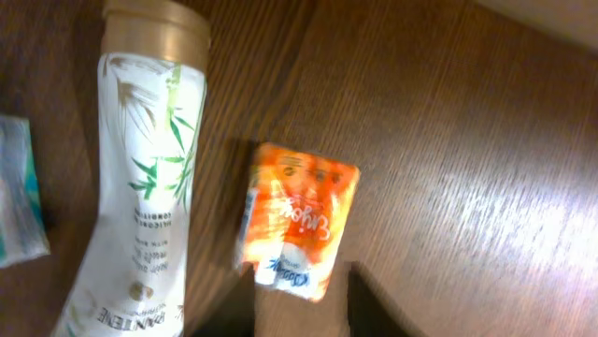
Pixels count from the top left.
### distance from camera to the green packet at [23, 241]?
Roughly 159 millimetres.

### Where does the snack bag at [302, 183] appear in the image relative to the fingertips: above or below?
In the image, the snack bag at [302, 183] is above the fingertips.

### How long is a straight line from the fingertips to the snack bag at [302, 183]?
Estimated at 68 millimetres.

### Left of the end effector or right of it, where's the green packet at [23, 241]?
Confirmed: left.

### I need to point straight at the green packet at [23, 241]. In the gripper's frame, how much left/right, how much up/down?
Shift 144 millimetres to the left and 31 millimetres down.

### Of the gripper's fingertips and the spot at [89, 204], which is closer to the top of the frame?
The spot at [89, 204] is nearer the top of the frame than the gripper's fingertips.

